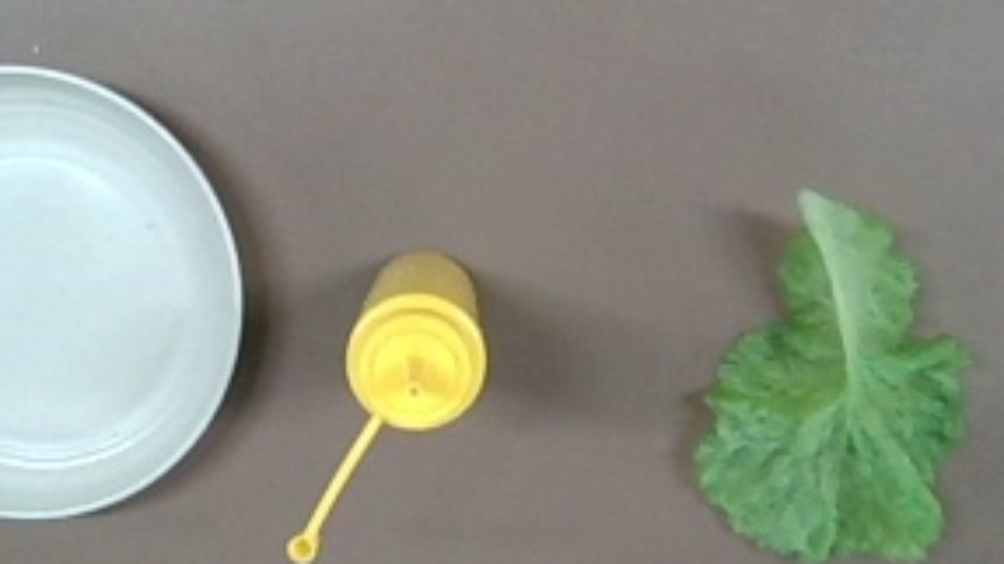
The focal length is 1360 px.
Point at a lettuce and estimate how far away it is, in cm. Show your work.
Location: (837, 404)
Opposite edges: (804, 562), (874, 215)
Size in the image = √((874 − 804)² + (562 − 215)²) = 354 px
Physical size ≈ 15.6 cm
Depth = focal length × physical size ÷ size in the image = 1360 × 15.6 ÷ 354 = 59.9 cm
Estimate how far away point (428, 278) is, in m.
0.521
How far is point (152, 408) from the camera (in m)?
0.607
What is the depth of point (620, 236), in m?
0.595
